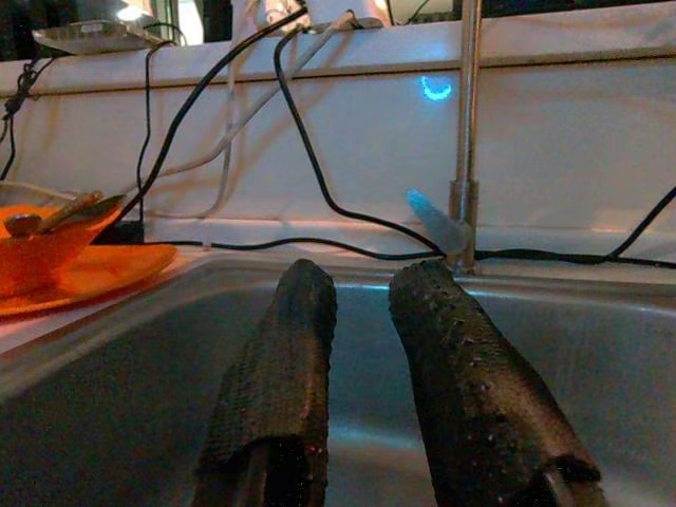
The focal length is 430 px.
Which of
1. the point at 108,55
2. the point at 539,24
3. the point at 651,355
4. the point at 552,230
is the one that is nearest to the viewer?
the point at 651,355

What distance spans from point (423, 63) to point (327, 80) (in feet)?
0.347

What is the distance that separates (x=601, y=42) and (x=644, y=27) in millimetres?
33

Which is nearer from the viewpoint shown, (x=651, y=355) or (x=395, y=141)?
(x=651, y=355)

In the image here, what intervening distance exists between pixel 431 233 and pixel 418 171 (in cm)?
9.9

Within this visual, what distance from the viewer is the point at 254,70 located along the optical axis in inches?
18.19

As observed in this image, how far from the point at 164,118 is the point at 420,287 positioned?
508 mm

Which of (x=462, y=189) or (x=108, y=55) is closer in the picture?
(x=462, y=189)

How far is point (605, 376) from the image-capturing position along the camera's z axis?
0.348m

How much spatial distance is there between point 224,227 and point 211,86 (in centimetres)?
16.9

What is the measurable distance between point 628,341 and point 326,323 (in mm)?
360

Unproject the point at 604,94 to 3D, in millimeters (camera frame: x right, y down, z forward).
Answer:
(259, -148, 399)

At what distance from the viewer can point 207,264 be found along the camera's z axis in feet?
1.504

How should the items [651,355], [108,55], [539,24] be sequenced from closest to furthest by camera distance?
[651,355], [539,24], [108,55]

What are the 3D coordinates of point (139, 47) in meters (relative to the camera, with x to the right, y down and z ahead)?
(-0.228, -0.236, 0.491)

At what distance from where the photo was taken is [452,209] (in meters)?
0.408

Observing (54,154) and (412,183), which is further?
(54,154)

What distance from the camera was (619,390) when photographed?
1.129 ft

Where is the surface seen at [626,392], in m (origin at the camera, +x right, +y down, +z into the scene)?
(0.240, 0.118, 0.341)

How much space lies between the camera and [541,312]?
1.193 ft

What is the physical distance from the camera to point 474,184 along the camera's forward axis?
39.7cm

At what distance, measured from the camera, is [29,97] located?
56.8 centimetres

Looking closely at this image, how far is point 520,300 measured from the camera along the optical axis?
36.9 centimetres
